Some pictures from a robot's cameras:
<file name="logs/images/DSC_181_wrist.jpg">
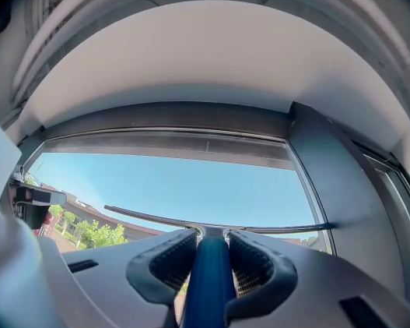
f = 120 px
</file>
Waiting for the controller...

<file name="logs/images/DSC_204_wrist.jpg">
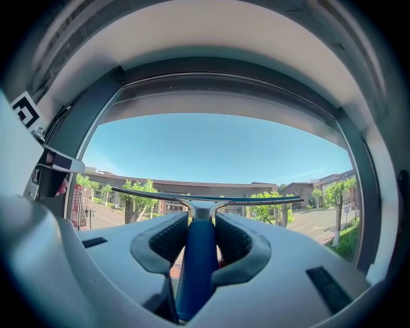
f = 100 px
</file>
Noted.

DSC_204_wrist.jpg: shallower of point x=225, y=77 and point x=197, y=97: point x=225, y=77
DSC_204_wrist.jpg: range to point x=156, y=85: 16.6 in
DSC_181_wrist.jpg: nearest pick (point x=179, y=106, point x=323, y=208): point x=323, y=208
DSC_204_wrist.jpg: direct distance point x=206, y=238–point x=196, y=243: 0.4 in
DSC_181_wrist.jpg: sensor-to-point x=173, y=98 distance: 14.4 in
